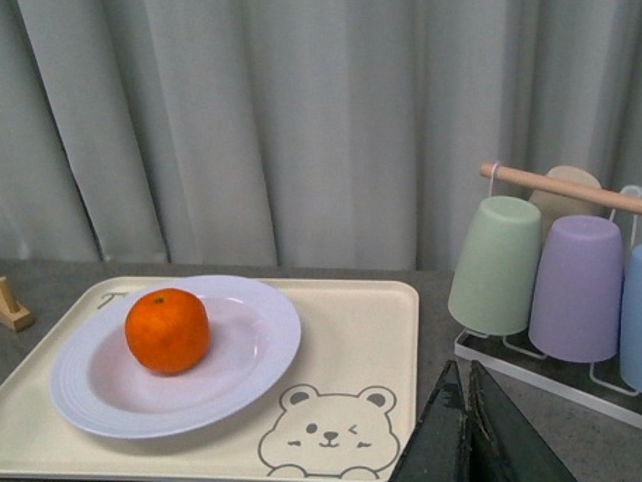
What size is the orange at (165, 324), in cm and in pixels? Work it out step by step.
Actual span ≈ 8.0 cm
Endpoints: (157, 290), (178, 373)
Apparent span = √((178 - 157)² + (373 - 290)²) = 86 px
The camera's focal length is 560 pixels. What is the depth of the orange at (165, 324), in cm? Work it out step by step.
Depth = focal length × actual span / apparent span = 560 × 8.0 / 86 = 52.1 cm
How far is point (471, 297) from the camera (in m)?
0.490
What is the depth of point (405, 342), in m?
0.575
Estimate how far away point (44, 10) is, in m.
0.539
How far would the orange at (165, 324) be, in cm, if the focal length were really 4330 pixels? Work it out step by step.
Depth = focal length × actual span / apparent span = 4330 × 8.0 / 86 = 402.8 cm
